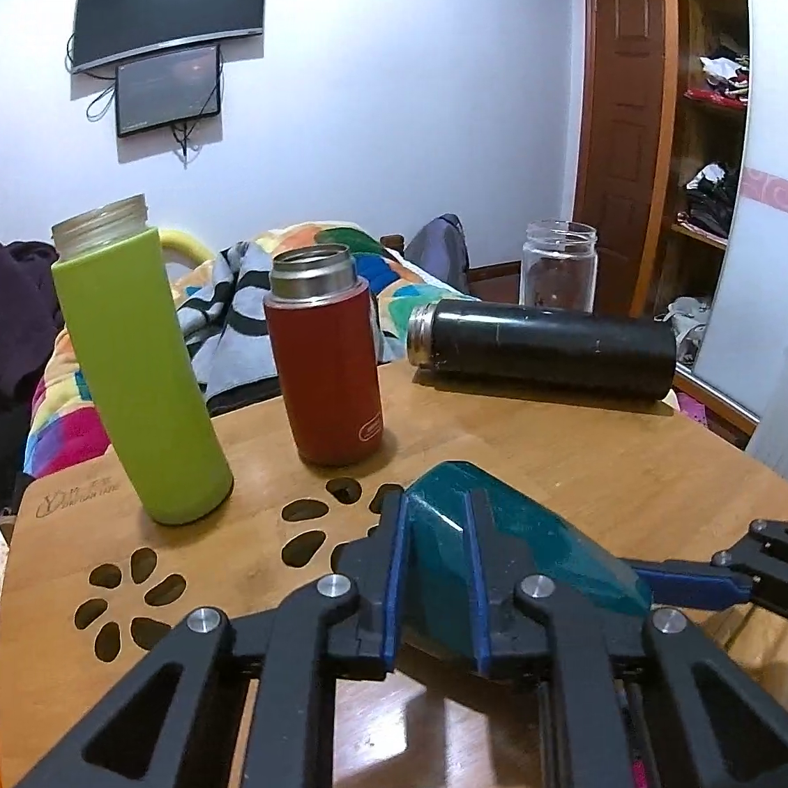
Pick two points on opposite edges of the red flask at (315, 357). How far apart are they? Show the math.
True size ~ 5.8 cm
Edges: (276, 365), (375, 346)
Size in the image = sqrt((375 - 276)**2 + (365 - 346)**2) = 101 px
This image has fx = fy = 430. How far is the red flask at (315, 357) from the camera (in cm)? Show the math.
Depth = focal length * true size / size in the image = 430 * 5.8 / 101 = 24.7 cm
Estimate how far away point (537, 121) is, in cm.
197.2
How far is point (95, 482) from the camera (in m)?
0.24
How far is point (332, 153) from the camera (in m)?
1.54
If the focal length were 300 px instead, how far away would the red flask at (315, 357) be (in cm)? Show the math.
Depth = focal length * true size / size in the image = 300 * 5.8 / 101 = 17.2 cm
